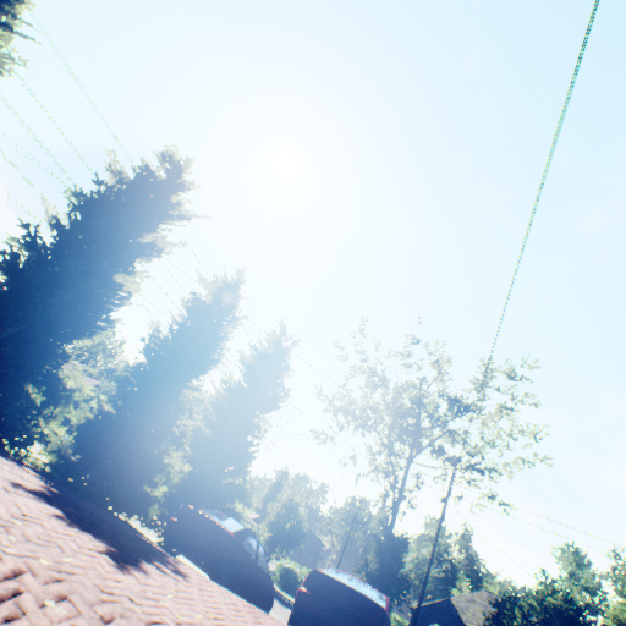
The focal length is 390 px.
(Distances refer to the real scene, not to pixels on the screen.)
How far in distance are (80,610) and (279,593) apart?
28.9 m

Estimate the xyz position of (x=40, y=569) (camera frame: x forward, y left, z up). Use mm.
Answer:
(2997, 2200, -2068)

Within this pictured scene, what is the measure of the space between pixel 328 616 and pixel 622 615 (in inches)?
3023

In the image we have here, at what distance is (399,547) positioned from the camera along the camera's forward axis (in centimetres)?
2609

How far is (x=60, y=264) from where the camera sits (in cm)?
1077

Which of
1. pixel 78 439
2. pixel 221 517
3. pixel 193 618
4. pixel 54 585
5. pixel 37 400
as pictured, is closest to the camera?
pixel 54 585

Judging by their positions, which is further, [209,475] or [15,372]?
[209,475]

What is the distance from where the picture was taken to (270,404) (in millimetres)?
20196

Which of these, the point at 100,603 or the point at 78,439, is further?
the point at 78,439

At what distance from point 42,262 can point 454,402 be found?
3013 centimetres

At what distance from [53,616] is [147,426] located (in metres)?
12.3

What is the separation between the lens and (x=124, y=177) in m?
12.1

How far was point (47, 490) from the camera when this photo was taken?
626 cm

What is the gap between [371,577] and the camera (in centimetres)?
2501

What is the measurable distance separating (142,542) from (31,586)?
446 centimetres

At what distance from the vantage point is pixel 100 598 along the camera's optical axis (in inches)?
122

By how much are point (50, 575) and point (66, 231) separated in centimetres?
1029

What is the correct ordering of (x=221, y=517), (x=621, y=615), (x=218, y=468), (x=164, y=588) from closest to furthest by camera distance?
(x=164, y=588)
(x=221, y=517)
(x=218, y=468)
(x=621, y=615)

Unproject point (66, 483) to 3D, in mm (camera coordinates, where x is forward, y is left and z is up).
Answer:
(10530, 6954, -4804)

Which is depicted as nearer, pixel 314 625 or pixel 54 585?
pixel 54 585

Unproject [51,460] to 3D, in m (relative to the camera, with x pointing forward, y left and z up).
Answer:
(12.34, 8.65, -4.87)

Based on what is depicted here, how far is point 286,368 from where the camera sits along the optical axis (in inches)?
818

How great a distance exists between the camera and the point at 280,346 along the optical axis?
70.0 feet
